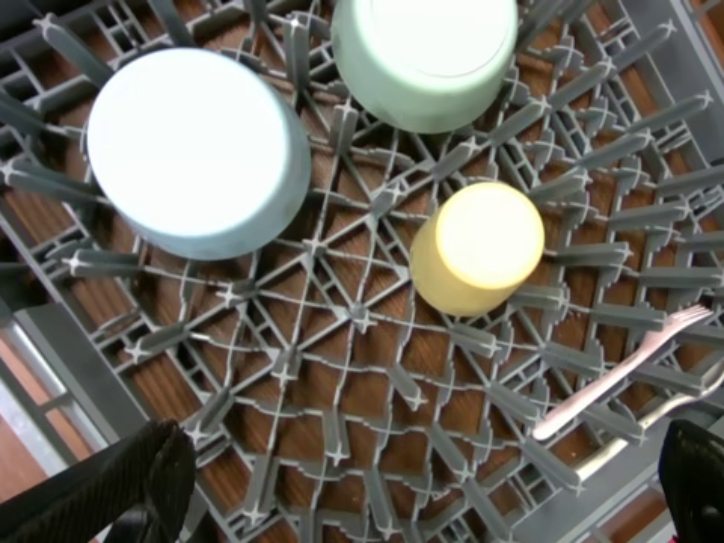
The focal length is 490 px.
The arm's lateral step to align the jaws with the yellow cup at pixel (475, 248) is 2.5 cm right.
The arm's lateral step to align the jaws with the light blue bowl at pixel (198, 151) is 11.6 cm left.
The separation between the fingertips and the pale green bowl at pixel (426, 55) measures 23.7 cm.
To point right at the light blue bowl at pixel (198, 151), the image-frame shift for the gripper is up.
